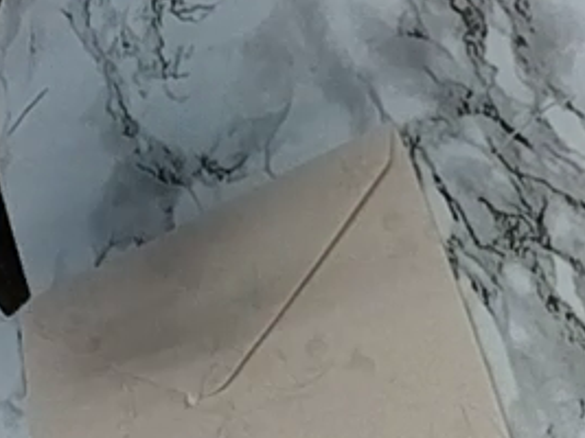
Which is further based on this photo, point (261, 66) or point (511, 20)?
point (261, 66)

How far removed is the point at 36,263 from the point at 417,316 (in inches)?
6.25

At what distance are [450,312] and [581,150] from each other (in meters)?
0.061

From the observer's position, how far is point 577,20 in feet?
0.733

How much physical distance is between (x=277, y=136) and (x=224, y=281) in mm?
53

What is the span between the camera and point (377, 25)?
0.257 meters

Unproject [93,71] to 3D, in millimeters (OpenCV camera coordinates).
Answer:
(-87, -64, 318)

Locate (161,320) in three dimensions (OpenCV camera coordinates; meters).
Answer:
(-0.044, 0.034, 0.251)

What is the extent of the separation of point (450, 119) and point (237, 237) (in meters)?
0.079

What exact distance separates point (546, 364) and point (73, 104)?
222 millimetres

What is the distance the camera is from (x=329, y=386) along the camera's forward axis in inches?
8.50

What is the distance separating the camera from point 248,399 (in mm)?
226

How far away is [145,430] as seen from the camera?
0.779 ft

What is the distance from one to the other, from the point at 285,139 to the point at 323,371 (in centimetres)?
8.2

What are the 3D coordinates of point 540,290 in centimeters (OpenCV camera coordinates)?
(6.8, 2.0, 20.0)

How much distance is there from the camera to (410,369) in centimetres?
20.8

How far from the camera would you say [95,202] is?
0.943ft

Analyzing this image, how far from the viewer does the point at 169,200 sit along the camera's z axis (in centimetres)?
27.1

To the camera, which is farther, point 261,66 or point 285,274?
point 261,66

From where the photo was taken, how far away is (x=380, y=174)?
0.236 m
